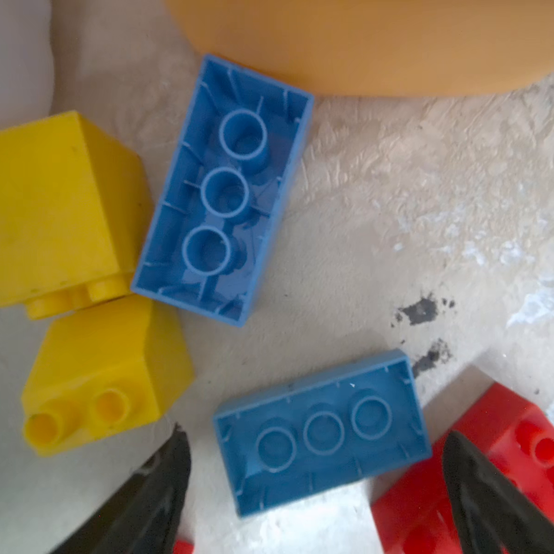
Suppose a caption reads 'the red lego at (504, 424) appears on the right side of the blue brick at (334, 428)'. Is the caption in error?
No

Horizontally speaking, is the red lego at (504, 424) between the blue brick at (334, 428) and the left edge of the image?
No

